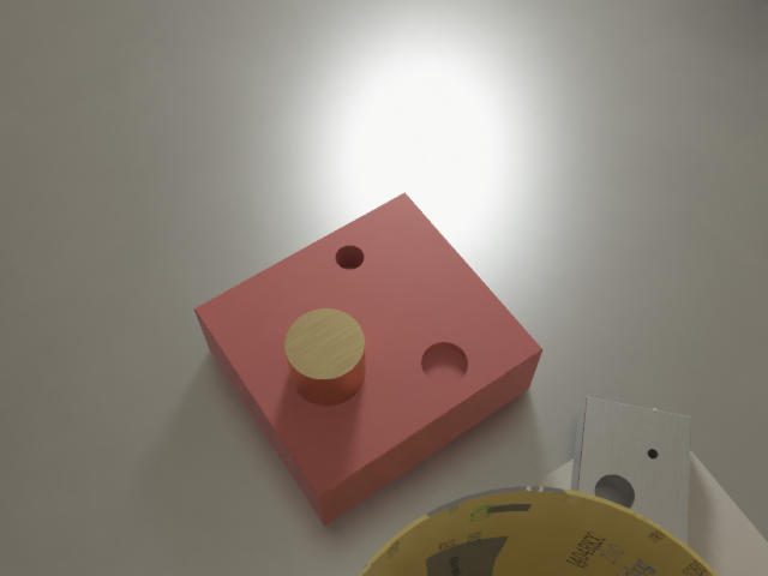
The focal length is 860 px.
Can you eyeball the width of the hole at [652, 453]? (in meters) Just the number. 0.006
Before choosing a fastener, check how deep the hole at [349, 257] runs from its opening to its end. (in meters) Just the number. 0.022
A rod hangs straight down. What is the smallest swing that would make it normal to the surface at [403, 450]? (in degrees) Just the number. 90
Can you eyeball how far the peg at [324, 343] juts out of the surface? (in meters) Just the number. 0.032
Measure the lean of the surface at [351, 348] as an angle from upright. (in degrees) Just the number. 90
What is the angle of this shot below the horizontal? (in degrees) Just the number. 59
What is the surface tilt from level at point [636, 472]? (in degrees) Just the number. 0
